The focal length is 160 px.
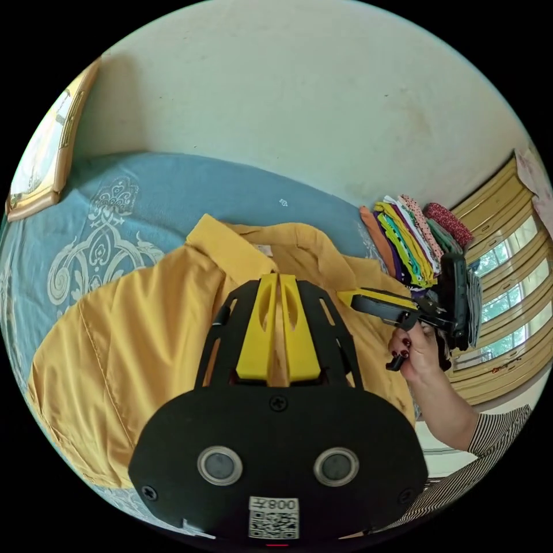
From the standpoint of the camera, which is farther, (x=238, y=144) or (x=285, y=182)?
(x=285, y=182)

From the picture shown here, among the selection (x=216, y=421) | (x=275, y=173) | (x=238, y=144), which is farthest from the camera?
(x=275, y=173)

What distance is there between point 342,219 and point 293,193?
0.722ft

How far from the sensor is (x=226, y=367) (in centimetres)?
6.3

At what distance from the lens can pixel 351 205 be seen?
2.199ft

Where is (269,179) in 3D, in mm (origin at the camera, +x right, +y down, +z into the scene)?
(-24, -298, 422)

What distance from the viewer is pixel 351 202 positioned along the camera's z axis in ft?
2.203

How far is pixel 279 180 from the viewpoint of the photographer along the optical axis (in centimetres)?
44.4

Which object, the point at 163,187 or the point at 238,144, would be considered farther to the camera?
the point at 238,144

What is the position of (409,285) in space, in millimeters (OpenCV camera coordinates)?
(534, 16, 526)

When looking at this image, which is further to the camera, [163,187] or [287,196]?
[287,196]

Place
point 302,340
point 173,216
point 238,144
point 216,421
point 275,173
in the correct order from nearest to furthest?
point 216,421 → point 302,340 → point 173,216 → point 238,144 → point 275,173

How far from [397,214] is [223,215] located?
26.51 inches

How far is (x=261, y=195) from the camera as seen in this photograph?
1.230 feet

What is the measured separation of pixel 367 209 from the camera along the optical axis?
625 mm

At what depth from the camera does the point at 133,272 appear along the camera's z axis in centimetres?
17.0

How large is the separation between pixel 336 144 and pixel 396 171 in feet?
1.210

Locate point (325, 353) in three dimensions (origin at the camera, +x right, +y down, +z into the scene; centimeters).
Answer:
(2.2, 3.3, 6.9)

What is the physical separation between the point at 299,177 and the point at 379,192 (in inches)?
17.46

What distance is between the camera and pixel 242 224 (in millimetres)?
296

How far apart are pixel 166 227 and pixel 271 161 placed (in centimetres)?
38.0

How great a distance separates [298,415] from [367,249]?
0.647m

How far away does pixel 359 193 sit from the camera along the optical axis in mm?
622
